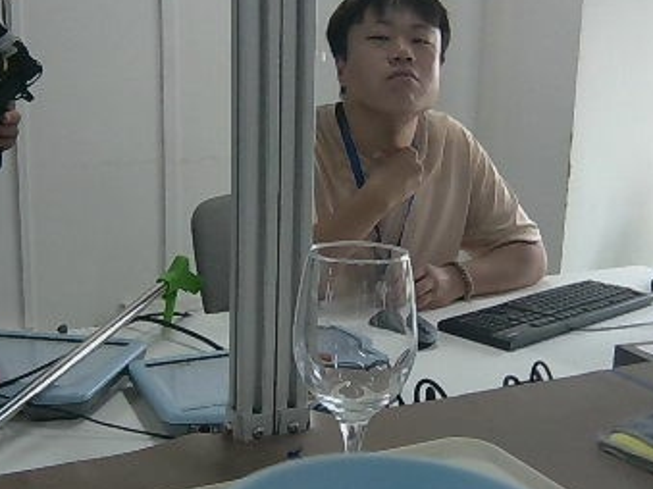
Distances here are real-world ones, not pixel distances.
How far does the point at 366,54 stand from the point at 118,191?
4.218ft

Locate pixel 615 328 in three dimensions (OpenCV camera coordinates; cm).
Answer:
(47.6, 13.8, 148.5)

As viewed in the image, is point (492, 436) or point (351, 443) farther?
point (492, 436)

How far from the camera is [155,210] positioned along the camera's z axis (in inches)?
105.62

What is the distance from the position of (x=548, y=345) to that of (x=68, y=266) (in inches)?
64.30

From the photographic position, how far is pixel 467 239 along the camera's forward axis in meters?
1.732

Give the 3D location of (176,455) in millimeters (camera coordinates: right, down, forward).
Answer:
(-119, 167, 706)

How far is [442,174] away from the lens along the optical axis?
1.684 metres

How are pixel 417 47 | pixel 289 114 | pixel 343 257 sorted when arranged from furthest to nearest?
pixel 417 47
pixel 289 114
pixel 343 257

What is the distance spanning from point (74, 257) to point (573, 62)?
1.512 m

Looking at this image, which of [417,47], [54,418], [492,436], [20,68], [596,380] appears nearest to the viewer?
[492,436]

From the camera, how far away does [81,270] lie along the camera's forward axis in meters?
2.612

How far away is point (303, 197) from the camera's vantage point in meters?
0.710

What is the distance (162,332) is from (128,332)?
0.170 ft

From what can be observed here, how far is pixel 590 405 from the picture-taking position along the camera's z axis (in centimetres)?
84.9

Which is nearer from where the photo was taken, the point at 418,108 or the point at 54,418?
the point at 54,418

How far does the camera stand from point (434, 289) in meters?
1.536

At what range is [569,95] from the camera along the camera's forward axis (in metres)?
2.497

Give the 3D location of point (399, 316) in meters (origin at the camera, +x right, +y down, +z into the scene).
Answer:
(0.043, 0.043, 0.533)

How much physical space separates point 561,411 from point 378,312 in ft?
1.227

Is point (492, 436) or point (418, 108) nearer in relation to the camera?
point (492, 436)

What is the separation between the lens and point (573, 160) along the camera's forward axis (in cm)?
251.8

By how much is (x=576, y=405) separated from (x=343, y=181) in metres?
0.804
